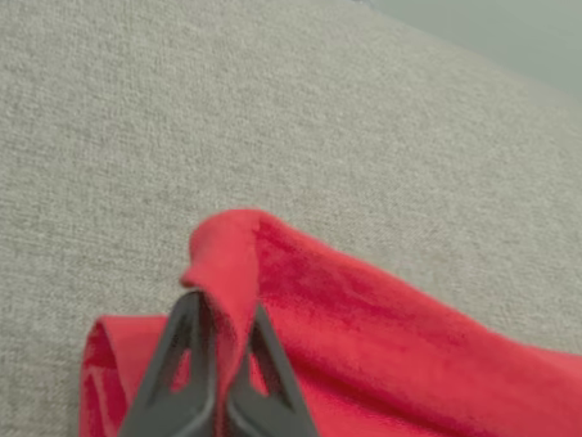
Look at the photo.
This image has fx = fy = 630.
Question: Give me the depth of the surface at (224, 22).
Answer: 256 millimeters

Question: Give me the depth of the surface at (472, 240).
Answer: 240 millimeters

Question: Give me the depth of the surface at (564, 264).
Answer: 263 millimeters

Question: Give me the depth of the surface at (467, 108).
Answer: 319 millimeters

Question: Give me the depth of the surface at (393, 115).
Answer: 274 millimeters

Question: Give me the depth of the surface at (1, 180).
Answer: 150 millimeters

